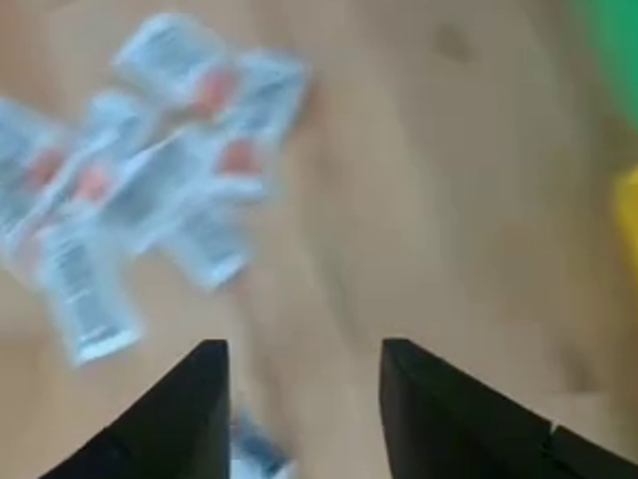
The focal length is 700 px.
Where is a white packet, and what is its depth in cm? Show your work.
Pixel: (78, 273)
Opposite edges: (58, 223), (110, 353)
Size in the image = √((110 − 58)² + (353 − 223)²) = 140 px
Actual size ≈ 6.4 cm
Depth = focal length × actual size ÷ size in the image = 700 × 6.4 ÷ 140 = 32.0 cm
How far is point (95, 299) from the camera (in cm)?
31.7
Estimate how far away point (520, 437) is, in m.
0.07
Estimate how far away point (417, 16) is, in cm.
30.0
